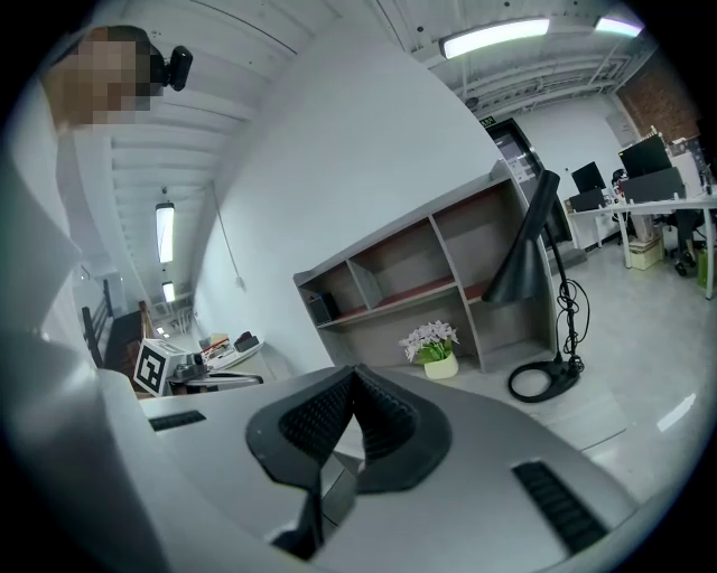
Range to the spot at (290, 198)? Use millimeters.
884
How much depth separates the spot at (455, 264) from the spot at (250, 317)? Use millimeters.
944
Ranking the spot at (373, 129) and the spot at (272, 189) by distance from the camera, which comes out farther?
spot at (272, 189)
Can you tell how far the spot at (282, 341) is from the camera? Use millimeters.
1289
